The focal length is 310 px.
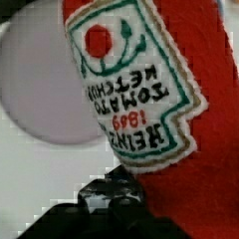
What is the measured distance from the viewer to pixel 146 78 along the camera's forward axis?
4.58 inches

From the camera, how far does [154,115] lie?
121 mm

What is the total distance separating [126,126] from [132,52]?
31mm

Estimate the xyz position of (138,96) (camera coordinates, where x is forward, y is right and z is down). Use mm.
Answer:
(120, 8, -9)

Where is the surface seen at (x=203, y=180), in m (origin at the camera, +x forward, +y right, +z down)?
(0.129, 0.035, 0.026)

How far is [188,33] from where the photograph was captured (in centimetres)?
11.4

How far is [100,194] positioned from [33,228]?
3.0cm

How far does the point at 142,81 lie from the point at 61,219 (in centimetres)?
5.7

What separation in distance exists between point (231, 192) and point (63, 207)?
2.81 inches

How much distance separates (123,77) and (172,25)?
0.026 metres

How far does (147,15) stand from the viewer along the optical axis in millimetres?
111

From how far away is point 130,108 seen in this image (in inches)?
4.85

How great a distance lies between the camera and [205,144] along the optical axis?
0.125m

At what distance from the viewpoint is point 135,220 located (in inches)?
3.64

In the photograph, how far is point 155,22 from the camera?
0.112 metres

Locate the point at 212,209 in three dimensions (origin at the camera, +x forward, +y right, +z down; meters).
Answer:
(0.132, 0.040, 0.039)

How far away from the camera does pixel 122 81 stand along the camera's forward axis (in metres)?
0.119
